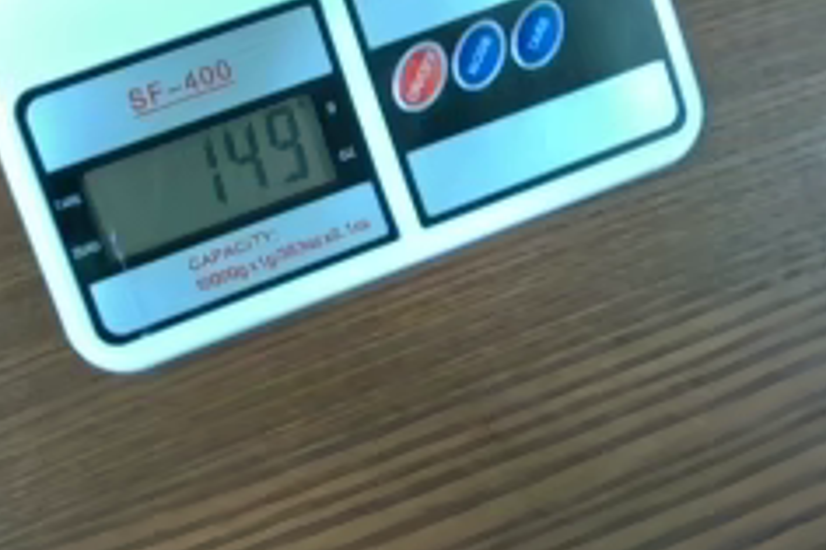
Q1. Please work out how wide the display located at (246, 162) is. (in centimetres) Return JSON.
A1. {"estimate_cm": 2}

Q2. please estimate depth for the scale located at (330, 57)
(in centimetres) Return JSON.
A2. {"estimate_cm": 24}

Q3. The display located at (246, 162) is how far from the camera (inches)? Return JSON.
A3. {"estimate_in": 9}

